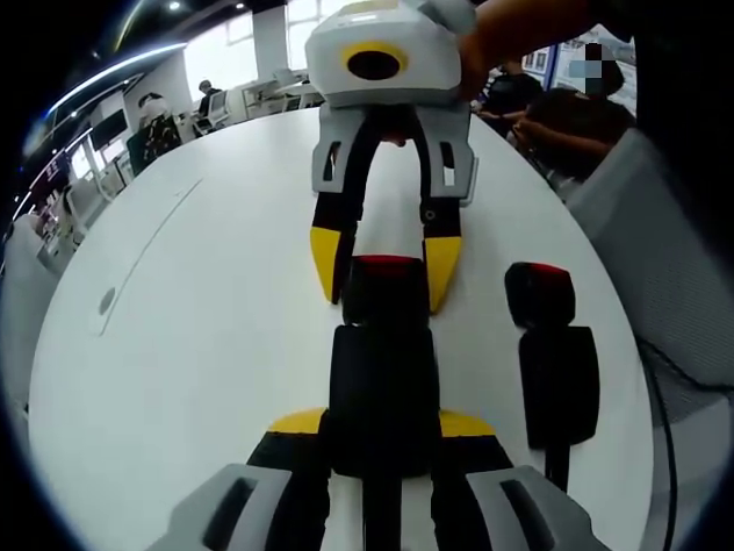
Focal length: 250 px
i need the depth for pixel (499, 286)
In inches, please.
About 6.6 in.
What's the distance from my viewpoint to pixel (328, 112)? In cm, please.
Depth: 13.7 cm.
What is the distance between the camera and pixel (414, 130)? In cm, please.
14.2 cm or so.
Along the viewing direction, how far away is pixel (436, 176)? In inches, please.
5.0 in or so.
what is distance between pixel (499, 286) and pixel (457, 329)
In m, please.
They're about 0.055 m apart.
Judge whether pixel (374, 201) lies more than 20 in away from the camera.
no
